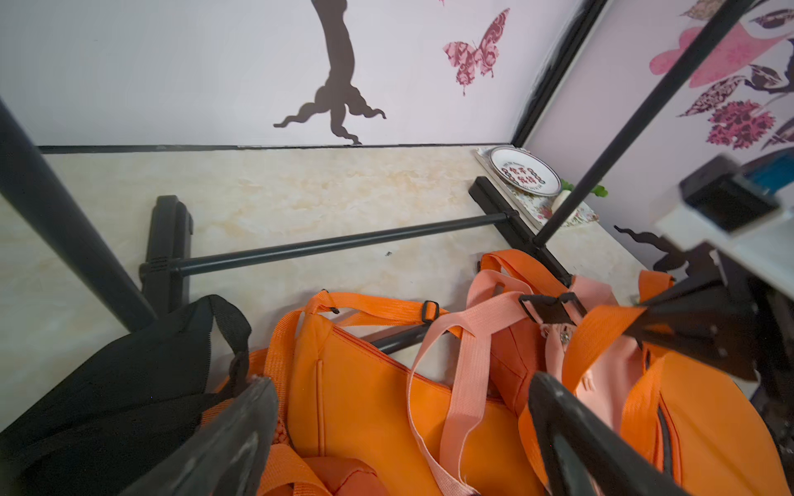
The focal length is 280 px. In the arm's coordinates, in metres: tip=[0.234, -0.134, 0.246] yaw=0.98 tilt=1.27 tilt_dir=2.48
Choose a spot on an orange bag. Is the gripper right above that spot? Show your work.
Orange bag: pixel (690, 450)
Spot straight below the gripper: (351, 472)
Offset right in the picture ≈ 0.339 m
Offset up in the picture ≈ 0.025 m
Picture right, in the arm's axes = (cos(yaw), sin(yaw)) = (cos(0.98), sin(0.98)) = (0.557, 0.830)
Picture up, in the arm's axes = (-sin(yaw), cos(yaw)) = (-0.830, 0.557)
Move = offset right · picture right + offset up · picture up = 0.339 · (0.557, 0.830) + 0.025 · (-0.830, 0.557) = (0.168, 0.295) m
Target = tip + move = (0.234, -0.134) + (0.168, 0.295) = (0.402, 0.161) m
Distance to move = √(0.168² + 0.295²) = 0.339 m
Lined up (within 0.02 m)? 0.339 ≥ 0.02, so no
